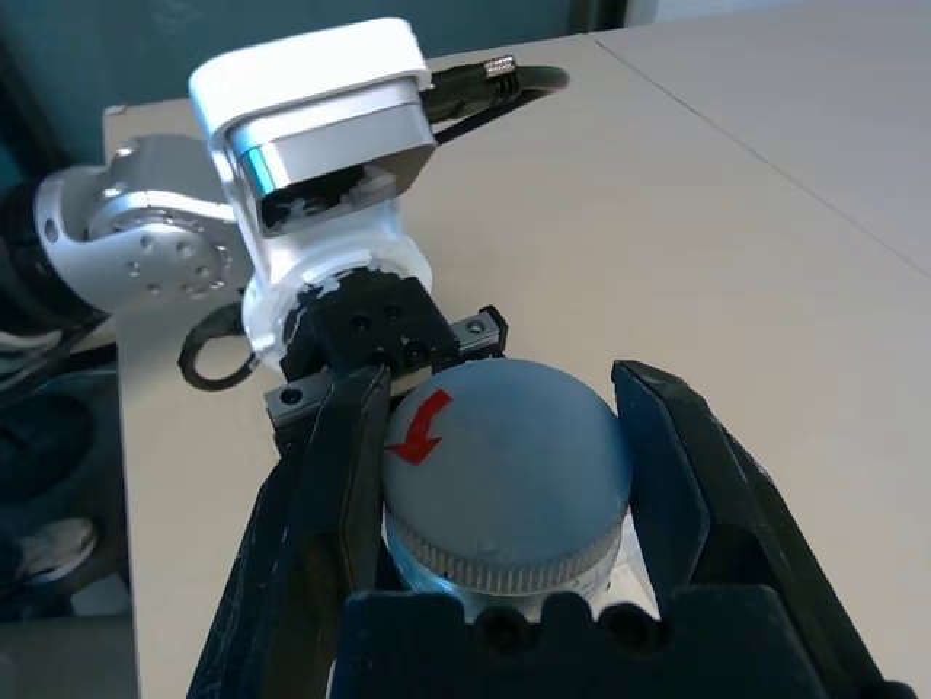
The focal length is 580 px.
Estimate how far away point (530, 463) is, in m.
0.113
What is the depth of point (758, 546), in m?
0.076
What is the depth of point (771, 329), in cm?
42.3
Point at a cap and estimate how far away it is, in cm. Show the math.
Location: (502, 466)
Opposite edges: (384, 501), (630, 479)
Apparent size = √((630 − 384)² + (501 − 479)²) = 247 px
Actual size ≈ 4.7 cm
Depth = focal length × actual size / apparent size = 580 × 4.7 / 247 = 11.0 cm
